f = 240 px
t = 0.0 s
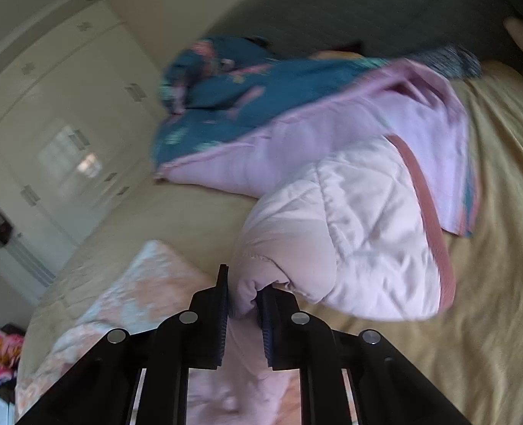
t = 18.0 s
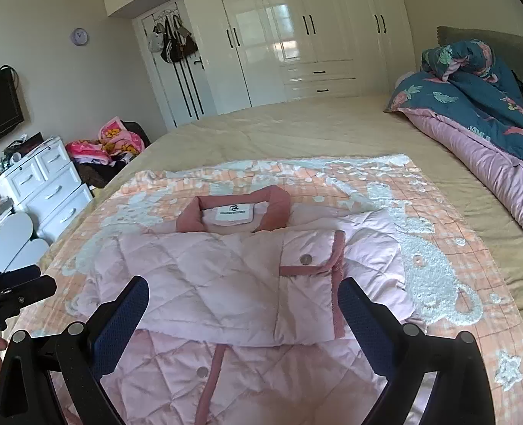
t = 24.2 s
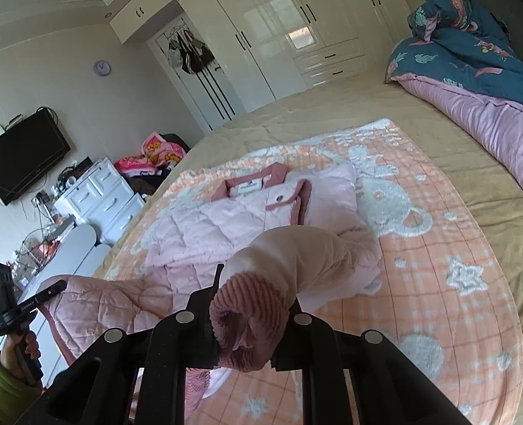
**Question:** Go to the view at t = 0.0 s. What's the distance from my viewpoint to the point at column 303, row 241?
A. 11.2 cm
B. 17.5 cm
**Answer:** A

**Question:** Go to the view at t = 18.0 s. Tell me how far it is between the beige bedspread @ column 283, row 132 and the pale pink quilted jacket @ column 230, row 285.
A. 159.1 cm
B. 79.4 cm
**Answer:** B

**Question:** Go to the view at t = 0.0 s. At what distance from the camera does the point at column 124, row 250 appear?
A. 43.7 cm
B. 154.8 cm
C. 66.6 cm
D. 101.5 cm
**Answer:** C

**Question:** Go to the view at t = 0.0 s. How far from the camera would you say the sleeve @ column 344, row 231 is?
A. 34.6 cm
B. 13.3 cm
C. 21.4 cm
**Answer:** B

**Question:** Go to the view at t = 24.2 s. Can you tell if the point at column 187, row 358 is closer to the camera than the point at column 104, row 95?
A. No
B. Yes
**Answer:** B

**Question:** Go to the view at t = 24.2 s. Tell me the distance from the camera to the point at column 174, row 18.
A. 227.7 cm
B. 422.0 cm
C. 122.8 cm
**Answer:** A

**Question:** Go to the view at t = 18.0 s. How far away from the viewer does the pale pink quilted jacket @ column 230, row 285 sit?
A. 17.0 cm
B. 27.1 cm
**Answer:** B

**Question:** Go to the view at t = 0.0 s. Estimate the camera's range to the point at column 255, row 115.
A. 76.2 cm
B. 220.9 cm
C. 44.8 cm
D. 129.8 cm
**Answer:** C

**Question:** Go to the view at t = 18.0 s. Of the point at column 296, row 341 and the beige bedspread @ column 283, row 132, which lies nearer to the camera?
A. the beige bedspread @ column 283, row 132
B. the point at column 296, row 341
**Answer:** B

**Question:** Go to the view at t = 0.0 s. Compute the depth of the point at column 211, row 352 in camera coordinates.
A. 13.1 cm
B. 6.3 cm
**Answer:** B

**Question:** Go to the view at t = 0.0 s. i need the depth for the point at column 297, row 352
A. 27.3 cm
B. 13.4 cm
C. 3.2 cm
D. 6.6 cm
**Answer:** D

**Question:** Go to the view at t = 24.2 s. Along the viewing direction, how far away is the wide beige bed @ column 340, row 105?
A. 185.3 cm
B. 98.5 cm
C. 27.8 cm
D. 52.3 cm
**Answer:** B

